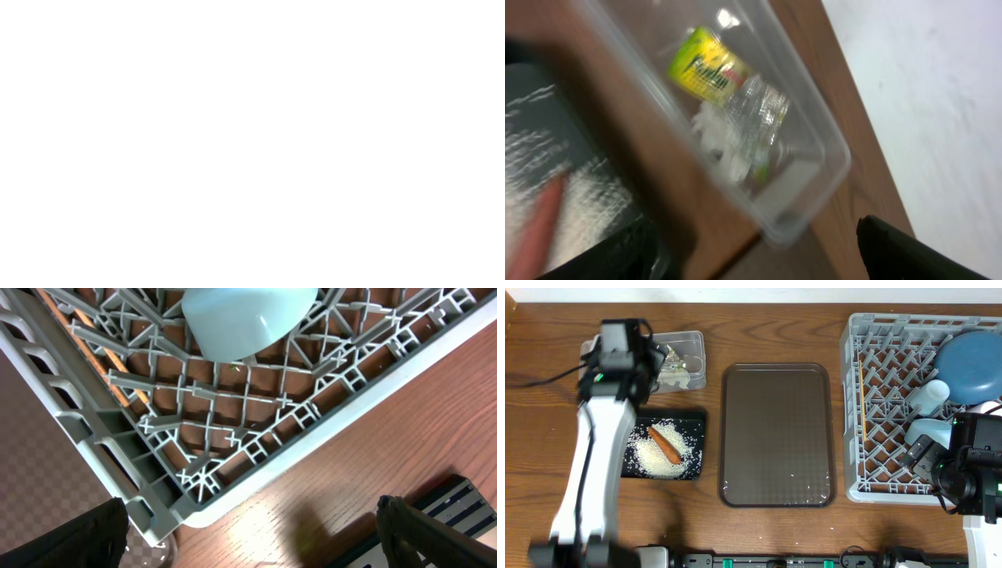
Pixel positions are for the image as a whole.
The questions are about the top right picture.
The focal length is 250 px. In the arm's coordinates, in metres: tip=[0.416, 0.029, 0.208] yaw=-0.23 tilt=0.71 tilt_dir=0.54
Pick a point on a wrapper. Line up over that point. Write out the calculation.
Wrapper: pixel (708, 74)
Spot straight below the gripper: (653, 173)
Gap right in the picture ~ 0.040 m
Gap up in the picture ~ 0.101 m
Picture right, in the arm's axes = (cos(yaw), sin(yaw)) = (cos(-0.23), sin(-0.23)) = (0.974, -0.228)
Picture up, in the arm's axes = (-sin(yaw), cos(yaw)) = (0.228, 0.974)
Move = gap right * picture right + gap up * picture up = 0.040 * (0.974, -0.228) + 0.101 * (0.228, 0.974) = (0.062, 0.089) m
Goal = tip + move = (0.416, 0.029) + (0.062, 0.089) = (0.478, 0.118) m
Length of the move = sqrt(0.062**2 + 0.089**2) = 0.108 m
Lined up before moving (within 0.02 m)? 0.108 >= 0.02, so no
